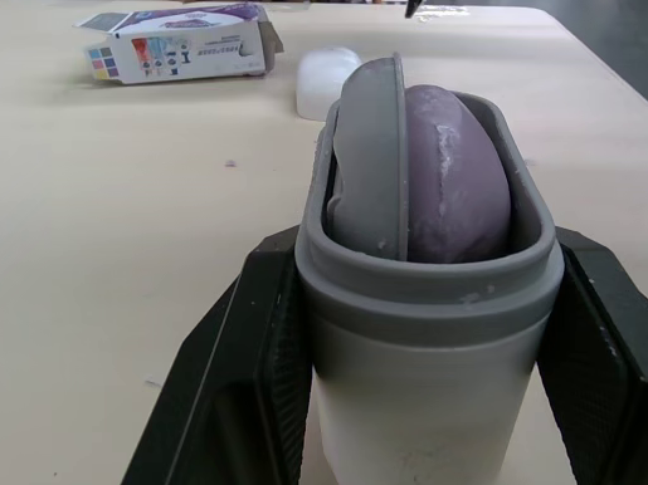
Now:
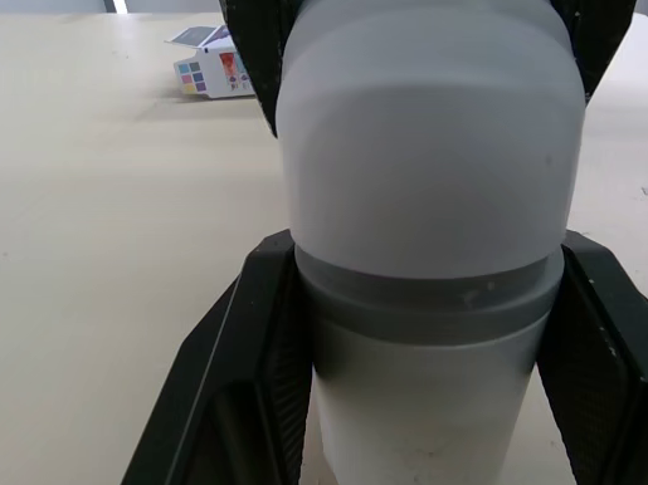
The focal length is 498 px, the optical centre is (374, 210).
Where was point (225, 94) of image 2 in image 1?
[139, 80]
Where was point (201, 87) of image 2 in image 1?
[114, 72]
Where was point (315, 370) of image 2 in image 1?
on the gripper
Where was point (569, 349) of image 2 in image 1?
on the gripper
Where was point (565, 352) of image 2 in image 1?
on the gripper
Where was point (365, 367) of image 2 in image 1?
on the gripper
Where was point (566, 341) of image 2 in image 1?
on the gripper
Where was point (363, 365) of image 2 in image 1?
on the gripper
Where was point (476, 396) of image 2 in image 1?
on the gripper
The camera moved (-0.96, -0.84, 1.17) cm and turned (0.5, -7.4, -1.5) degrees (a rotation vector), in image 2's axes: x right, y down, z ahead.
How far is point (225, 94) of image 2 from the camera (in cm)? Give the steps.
Match in image 1: (139, 80)
Lens distortion: small
With the camera's turn undone = (139, 80) rotated by (-0.5, 7.4, 1.5) degrees = (217, 86)
Disparity in x = 217 - 225 = -8 px, too small to triangulate
Estimated depth ~ 31.9 cm
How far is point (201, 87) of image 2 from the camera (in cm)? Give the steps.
Match in image 1: (114, 72)
Lens distortion: small
With the camera's turn undone = (114, 72) rotated by (-0.5, 7.4, 1.5) degrees = (195, 79)
Disparity in y = 79 - 87 = -8 px, too small to triangulate
Estimated depth ~ 31.4 cm
